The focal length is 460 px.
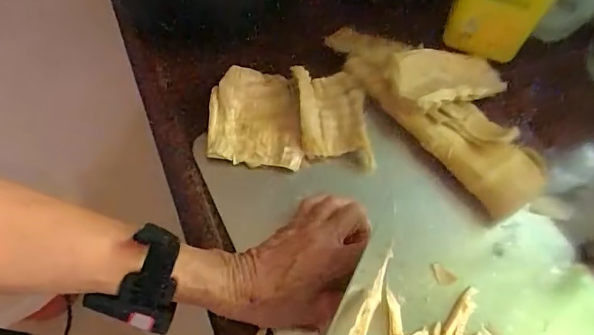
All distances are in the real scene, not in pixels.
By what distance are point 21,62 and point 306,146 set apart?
1713 mm

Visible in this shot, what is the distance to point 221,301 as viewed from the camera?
0.338 meters

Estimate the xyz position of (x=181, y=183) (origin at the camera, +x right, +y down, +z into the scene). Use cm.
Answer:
(-10.9, 1.5, 43.7)

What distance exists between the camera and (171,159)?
1.477 ft

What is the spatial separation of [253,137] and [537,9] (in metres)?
0.338

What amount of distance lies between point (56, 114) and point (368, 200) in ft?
5.936

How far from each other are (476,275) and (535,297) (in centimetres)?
5.3

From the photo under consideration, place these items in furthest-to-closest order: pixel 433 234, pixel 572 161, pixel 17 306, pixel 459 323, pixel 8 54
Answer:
pixel 8 54
pixel 17 306
pixel 572 161
pixel 433 234
pixel 459 323

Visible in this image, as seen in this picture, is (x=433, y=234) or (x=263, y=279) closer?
(x=263, y=279)

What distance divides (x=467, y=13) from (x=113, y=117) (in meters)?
1.737

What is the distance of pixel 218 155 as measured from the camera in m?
0.443

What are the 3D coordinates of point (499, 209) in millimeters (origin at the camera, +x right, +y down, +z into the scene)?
(193, 40, 443)

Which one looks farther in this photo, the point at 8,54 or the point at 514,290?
the point at 8,54

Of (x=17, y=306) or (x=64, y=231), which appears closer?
(x=64, y=231)

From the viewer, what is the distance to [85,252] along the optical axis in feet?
0.977

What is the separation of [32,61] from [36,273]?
177.2cm

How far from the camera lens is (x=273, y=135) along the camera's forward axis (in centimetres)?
45.2

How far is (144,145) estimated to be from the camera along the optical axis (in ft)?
6.716

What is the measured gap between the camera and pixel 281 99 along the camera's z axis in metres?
0.466

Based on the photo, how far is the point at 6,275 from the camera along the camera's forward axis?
10.66 inches

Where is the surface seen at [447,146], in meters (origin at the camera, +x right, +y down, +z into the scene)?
(0.146, -0.021, 0.451)

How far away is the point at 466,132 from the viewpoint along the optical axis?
1.499ft

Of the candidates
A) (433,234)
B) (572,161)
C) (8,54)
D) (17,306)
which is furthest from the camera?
(8,54)
